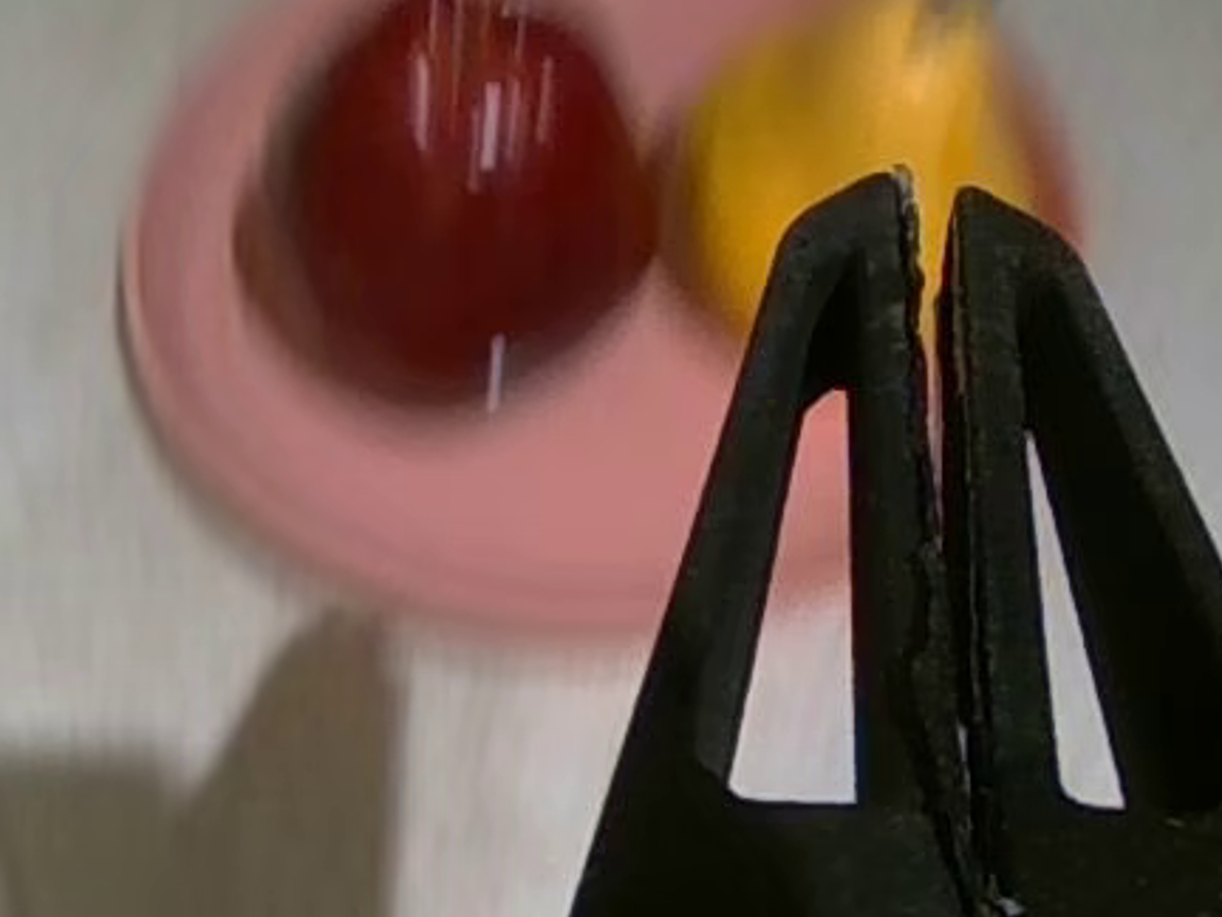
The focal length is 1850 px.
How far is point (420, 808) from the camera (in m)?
0.344
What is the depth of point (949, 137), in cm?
34.3
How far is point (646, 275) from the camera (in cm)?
37.3
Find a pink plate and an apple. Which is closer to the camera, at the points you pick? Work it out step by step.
Pink plate: at (502, 516), depth ≈ 37.4 cm
Apple: at (462, 205), depth ≈ 32.9 cm
Depths: 32.9 < 37.4
Closer: apple
